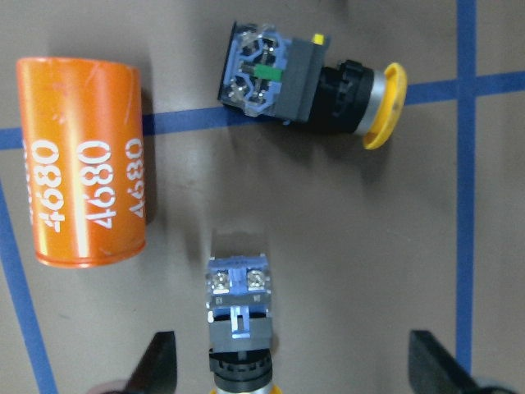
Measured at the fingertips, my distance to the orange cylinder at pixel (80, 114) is 12.1cm.
